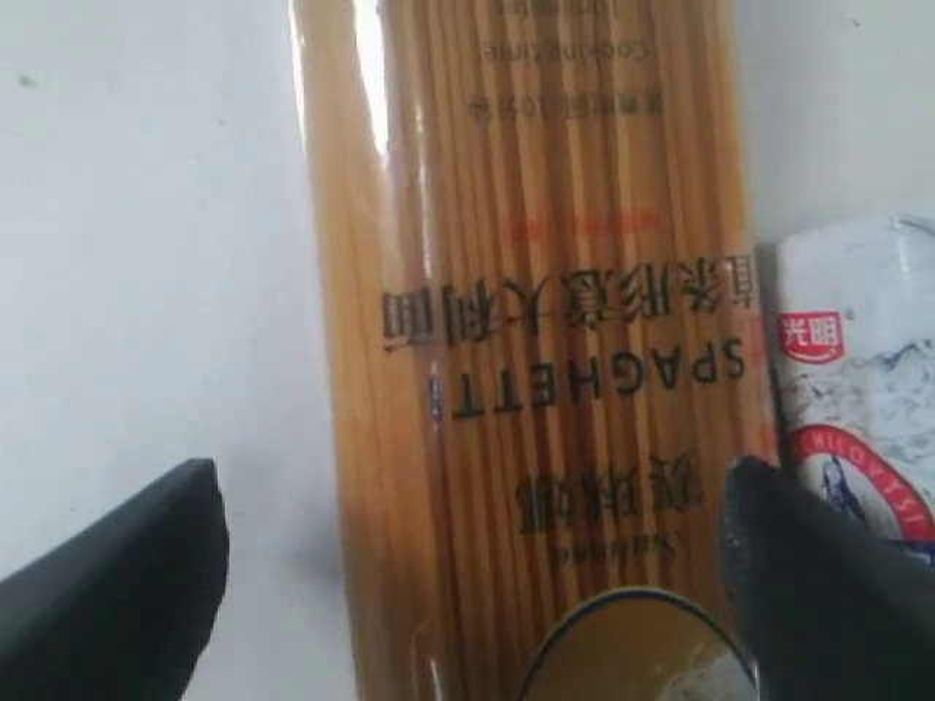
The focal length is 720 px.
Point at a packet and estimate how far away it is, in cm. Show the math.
Pixel: (555, 292)
Edge pixels: (328, 357), (760, 313)
Size in pixels = √((760 − 328)² + (357 − 313)²) = 434 px
True size ≈ 8.4 cm
Distance from the camera = focal length × true size / size in pixels = 720 × 8.4 / 434 = 13.9 cm
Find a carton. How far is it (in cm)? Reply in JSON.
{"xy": [862, 380], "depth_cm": 13.5}
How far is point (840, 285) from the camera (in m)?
0.136
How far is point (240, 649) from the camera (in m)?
0.134
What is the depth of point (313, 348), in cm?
14.0
